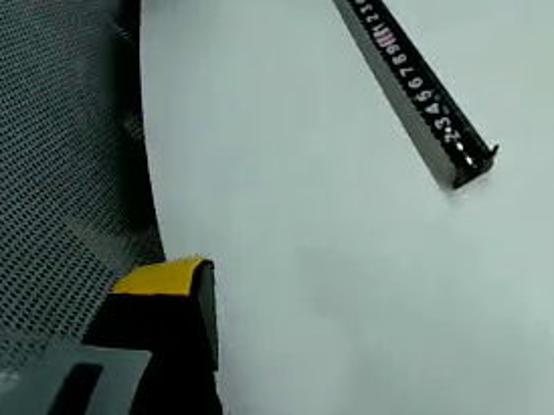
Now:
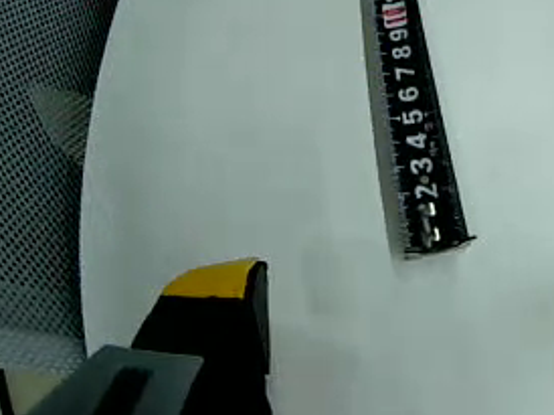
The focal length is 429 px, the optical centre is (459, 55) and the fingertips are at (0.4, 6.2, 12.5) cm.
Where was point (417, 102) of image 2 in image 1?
[423, 85]
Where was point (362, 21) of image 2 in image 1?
[359, 47]
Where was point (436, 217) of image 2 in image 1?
[464, 149]
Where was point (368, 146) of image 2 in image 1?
[397, 127]
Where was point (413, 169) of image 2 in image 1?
[438, 126]
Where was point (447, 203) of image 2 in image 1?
[469, 137]
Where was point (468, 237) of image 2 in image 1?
[490, 153]
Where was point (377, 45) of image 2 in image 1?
[380, 59]
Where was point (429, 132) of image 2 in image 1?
[439, 100]
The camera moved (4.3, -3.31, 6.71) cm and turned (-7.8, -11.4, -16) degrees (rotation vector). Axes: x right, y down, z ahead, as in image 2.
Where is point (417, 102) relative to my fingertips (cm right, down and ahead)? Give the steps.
In image 1: (423, 85)
Lens distortion: small
Corrected for the turn = (423, 85) rotated by (7.8, 11.4, 16) degrees = (509, 28)
Disparity in x = 509 - 417 = 92 px
Pixels from centre = 509 - 459 = 50 px
Depth = (focal length * move right - pixels from centre * move ahead) / disparity = (429 * 4.3 - 50 * 6.71) / 92 = (1844.7 - 335.5) / 92 = 1509.2 / 92 = 16.4 cm
Right of the camera = (x - centre x) * depth / focal length = (417 - 459) * 16.4 / 429 = -1.6 cm
Down from the camera = (y - centre y) * depth / focal length = (102 - 55) * 16.4 / 429 = 1.8 cm
From the fingertips = (right, down, depth) - fingertips = (-1.6, 1.8, 16.4) - (0.4, 6.2, 12.5) = (-2.0, -4.4, 3.9) cm
Between the fingers? no
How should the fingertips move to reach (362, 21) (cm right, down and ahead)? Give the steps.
In image 1: (359, 47)
Lens distortion: small
Corrected for the turn = (359, 47) rotated by (7.8, 11.4, 16) degrees = (458, -26)
Disparity in x = 458 - 362 = 96 px
Pixels from centre = 458 - 459 = -1 px
Depth = (focal length * move right - pixels from centre * move ahead) / disparity = (429 * 4.3 - (-1) * 6.71) / 96 = (1844.7 - (-6.71)) / 96 = 1851.41 / 96 = 19.3 cm
Right of the camera = (x - centre x) * depth / focal length = (362 - 459) * 19.3 / 429 = -4.4 cm
Down from the camera = (y - centre y) * depth / focal length = (21 - 55) * 19.3 / 429 = -1.5 cm
From the fingertips = (right, down, depth) - fingertips = (-4.4, -1.5, 19.3) - (0.4, 6.2, 12.5) = (-4.8, -7.7, 6.8) cm
Between the fingers? no
